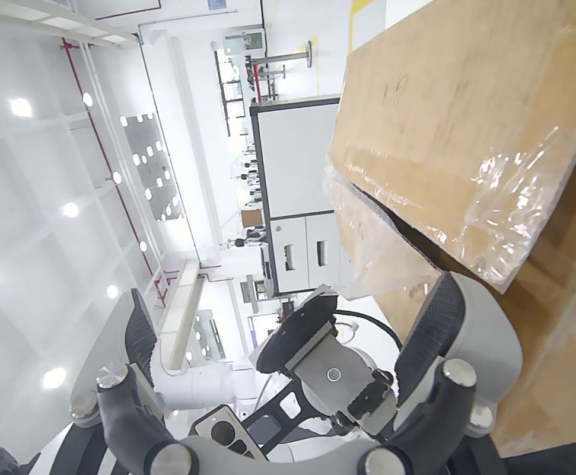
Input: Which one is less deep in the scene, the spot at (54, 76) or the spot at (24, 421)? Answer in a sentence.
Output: The spot at (24, 421) sits closer.
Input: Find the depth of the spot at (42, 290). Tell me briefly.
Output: Depth: 3.7 meters.
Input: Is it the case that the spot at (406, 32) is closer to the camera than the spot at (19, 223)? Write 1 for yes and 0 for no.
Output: 1
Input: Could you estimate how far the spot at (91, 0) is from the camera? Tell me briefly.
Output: Approximately 4.7 meters.
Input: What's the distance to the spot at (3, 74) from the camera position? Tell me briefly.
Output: 3.5 meters from the camera.
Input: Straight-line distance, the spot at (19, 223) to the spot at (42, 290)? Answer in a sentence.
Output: It comes to 0.9 meters.
